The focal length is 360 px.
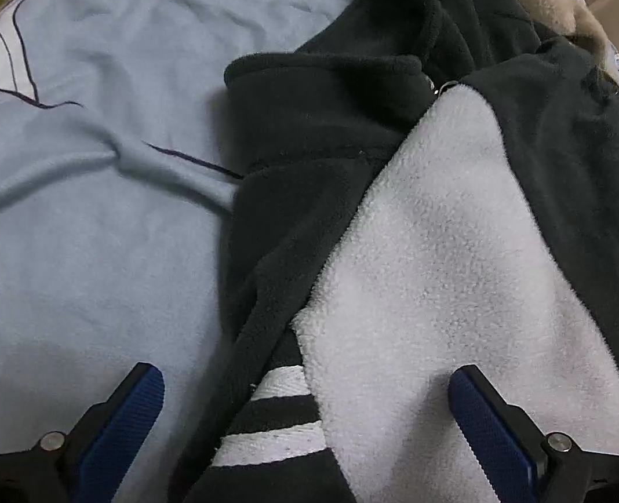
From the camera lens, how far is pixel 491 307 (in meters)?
0.111

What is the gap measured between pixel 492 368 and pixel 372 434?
1.90 inches

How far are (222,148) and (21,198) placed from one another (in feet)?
0.310

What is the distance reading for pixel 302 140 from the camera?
0.442ft

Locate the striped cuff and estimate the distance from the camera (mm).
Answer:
(281, 411), 89 mm

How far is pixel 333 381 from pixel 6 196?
0.148 m

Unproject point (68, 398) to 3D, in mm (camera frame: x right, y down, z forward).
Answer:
(-91, 56, 104)

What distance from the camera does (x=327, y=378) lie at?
0.320 ft

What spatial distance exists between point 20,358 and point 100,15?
0.184 m

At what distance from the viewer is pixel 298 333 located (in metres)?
0.103

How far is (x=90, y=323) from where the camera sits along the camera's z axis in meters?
0.116

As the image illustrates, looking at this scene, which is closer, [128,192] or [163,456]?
[163,456]

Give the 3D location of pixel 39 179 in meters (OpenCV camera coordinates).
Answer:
(-0.115, -0.031, 0.118)

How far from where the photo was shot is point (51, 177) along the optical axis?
0.397 feet

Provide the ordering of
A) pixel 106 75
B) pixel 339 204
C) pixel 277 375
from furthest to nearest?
1. pixel 106 75
2. pixel 339 204
3. pixel 277 375

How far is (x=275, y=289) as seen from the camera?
0.107 metres

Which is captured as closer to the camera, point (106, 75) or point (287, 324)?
point (287, 324)

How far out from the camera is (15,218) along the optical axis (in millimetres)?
110

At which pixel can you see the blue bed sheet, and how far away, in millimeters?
[66, 232], 120 millimeters
